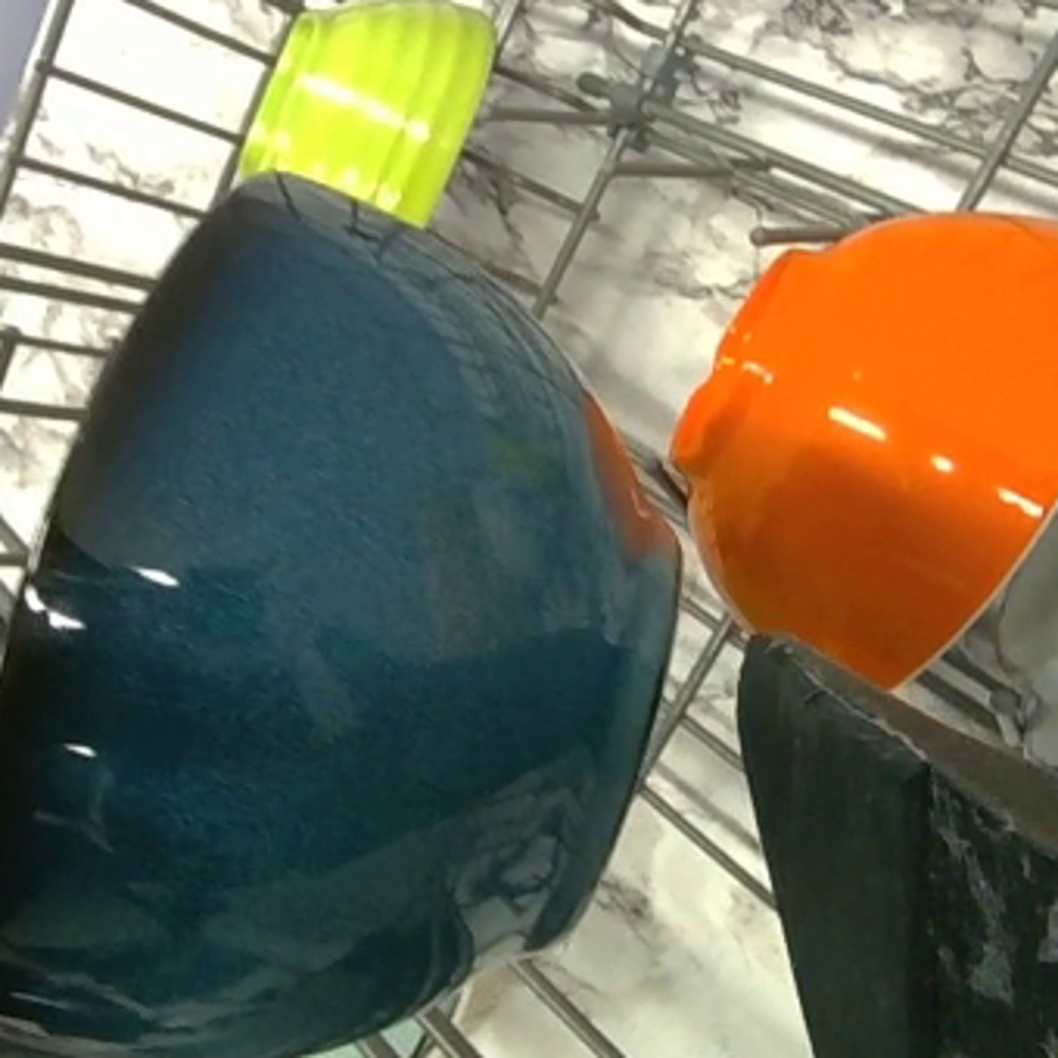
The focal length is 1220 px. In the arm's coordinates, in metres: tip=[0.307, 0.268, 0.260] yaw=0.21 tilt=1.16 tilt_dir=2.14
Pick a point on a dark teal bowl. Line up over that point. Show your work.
Dark teal bowl: at (322, 683)
Where the gripper would land: (375, 663)
Error right in the picture ≈ 0.016 m (measured in the arm's xy plane; from this camera angle, the point appears left of the landing spot)
Error up in the picture ≈ -0.003 m
Picture right, in the arm's axes = (cos(yaw), sin(yaw)) = (cos(0.21), sin(0.21)) = (0.978, 0.208)
Picture up, in the arm's axes = (-sin(yaw), cos(yaw)) = (-0.208, 0.978)
Move = error right · picture right + error up · picture up = 0.016 · (0.978, 0.208) + (-0.003) · (-0.208, 0.978) = (0.016, 0.000) m
Goal = tip + move = (0.307, 0.268) + (0.016, 0.000) = (0.323, 0.268) m
Length of the move = √(0.016² + 0.000²) = 0.016 m
Lined up before moving (within 0.02 m)? 0.016 < 0.02, so yes
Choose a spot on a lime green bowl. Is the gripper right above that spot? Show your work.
Lime green bowl: at (368, 91)
Where the gripper would land: (375, 663)
Error right in the picture ≈ -0.124 m
Error up in the picture ≈ 0.175 m
Picture right, in the arm's axes = (cos(yaw), sin(yaw)) = (cos(0.21), sin(0.21)) = (0.978, 0.208)
Picture up, in the arm's axes = (-sin(yaw), cos(yaw)) = (-0.208, 0.978)
Move = error right · picture right + error up · picture up = -0.124 · (0.978, 0.208) + 0.175 · (-0.208, 0.978) = (-0.158, 0.145) m
Goal = tip + move = (0.307, 0.268) + (-0.158, 0.145) = (0.149, 0.413) m
Length of the move = √((-0.158)² + 0.145²) = 0.214 m
Lined up (within 0.02 m)? 0.214 ≥ 0.02, so no
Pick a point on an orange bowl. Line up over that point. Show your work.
Orange bowl: at (913, 434)
Where the gripper would land: (375, 663)
Error right in the picture ≈ 0.029 m
Error up in the picture ≈ 0.044 m
Picture right, in the arm's axes = (cos(yaw), sin(yaw)) = (cos(0.21), sin(0.21)) = (0.978, 0.208)
Picture up, in the arm's axes = (-sin(yaw), cos(yaw)) = (-0.208, 0.978)
Move = error right · picture right + error up · picture up = 0.029 · (0.978, 0.208) + 0.044 · (-0.208, 0.978) = (0.019, 0.049) m
Goal = tip + move = (0.307, 0.268) + (0.019, 0.049) = (0.326, 0.317) m
Length of the move = √(0.019² + 0.049²) = 0.053 m
Lined up before moving (within 0.02 m)? 0.053 ≥ 0.02, so no
